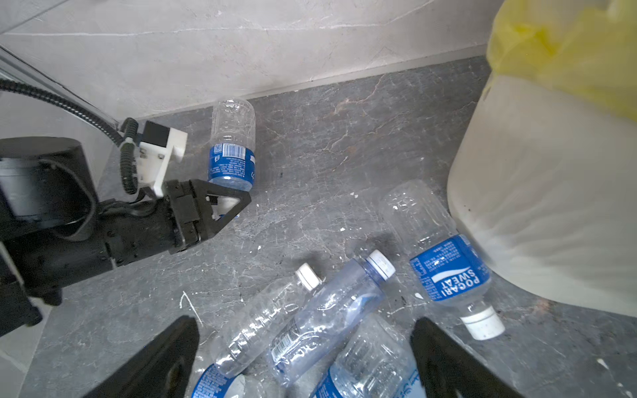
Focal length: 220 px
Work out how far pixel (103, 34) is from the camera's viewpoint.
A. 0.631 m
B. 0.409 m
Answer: B. 0.409 m
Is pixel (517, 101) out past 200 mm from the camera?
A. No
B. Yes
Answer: A. No
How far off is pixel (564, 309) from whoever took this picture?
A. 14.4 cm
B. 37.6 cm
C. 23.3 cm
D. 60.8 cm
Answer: C. 23.3 cm
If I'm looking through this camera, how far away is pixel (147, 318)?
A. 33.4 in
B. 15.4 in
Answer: B. 15.4 in
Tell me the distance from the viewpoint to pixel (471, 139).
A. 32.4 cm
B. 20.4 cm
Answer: B. 20.4 cm
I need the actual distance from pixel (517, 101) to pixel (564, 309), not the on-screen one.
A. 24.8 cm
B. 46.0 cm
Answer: A. 24.8 cm
